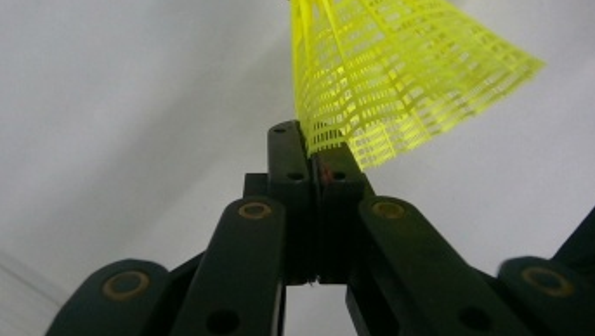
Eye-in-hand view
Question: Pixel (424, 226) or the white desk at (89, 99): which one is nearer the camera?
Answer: Pixel (424, 226).

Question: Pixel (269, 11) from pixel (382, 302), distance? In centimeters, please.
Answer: Approx. 13.3 cm.

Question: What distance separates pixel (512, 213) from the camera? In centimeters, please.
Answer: Approx. 20.4 cm.

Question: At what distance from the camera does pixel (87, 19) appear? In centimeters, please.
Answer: Approx. 14.8 cm.

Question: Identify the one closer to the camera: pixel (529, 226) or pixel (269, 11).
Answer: Pixel (269, 11).

